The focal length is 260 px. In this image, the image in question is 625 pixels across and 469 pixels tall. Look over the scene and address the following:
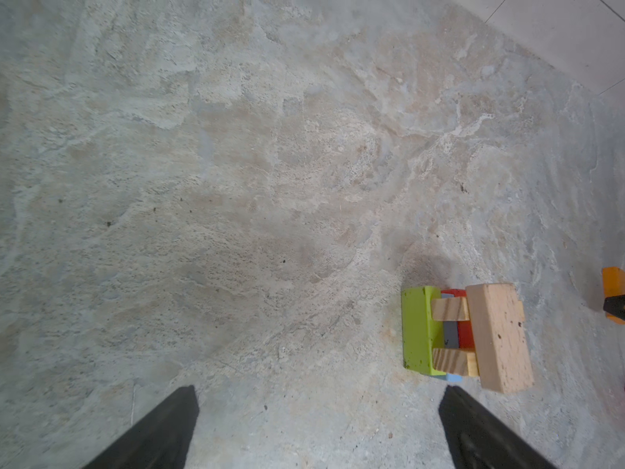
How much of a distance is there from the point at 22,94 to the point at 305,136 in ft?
0.592

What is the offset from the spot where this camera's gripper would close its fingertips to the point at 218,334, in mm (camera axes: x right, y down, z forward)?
(-62, 4, 76)

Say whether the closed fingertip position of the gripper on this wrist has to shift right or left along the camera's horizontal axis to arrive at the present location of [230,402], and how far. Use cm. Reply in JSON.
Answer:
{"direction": "left", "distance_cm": 5.2}

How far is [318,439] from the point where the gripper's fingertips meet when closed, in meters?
0.109

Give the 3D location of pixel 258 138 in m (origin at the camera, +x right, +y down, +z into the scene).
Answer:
(-0.044, -0.071, 0.215)

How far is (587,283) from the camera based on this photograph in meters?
0.327

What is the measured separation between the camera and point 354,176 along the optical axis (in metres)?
0.239

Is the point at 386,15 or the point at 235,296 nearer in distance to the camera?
the point at 235,296

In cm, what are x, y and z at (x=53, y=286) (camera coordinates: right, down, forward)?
(-14.3, 2.7, 14.7)

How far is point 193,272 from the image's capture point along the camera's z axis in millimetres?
173

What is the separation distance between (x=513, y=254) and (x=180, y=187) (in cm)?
34.0

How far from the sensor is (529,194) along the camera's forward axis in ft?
1.081

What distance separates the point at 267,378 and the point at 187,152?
0.515 feet

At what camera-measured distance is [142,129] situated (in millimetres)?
186

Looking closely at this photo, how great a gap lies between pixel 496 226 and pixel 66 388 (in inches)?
14.97

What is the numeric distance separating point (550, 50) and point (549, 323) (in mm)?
450

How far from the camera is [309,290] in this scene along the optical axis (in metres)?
0.196

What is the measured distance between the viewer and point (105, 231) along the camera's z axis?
162 mm

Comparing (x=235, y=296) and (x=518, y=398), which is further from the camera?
(x=518, y=398)

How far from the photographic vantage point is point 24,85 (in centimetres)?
16.9

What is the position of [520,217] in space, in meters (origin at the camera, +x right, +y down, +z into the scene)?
(0.252, -0.019, 0.312)

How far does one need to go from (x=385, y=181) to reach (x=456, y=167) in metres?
0.104

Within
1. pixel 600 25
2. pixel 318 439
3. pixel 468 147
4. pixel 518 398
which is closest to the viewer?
pixel 318 439

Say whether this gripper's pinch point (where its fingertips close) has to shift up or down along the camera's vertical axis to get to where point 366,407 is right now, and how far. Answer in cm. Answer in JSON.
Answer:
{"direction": "down", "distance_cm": 6.4}

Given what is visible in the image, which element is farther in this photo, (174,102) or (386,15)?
(386,15)

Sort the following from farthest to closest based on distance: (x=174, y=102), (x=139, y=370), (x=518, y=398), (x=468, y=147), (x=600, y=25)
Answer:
(x=600, y=25)
(x=468, y=147)
(x=518, y=398)
(x=174, y=102)
(x=139, y=370)

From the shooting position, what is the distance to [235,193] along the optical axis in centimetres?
19.6
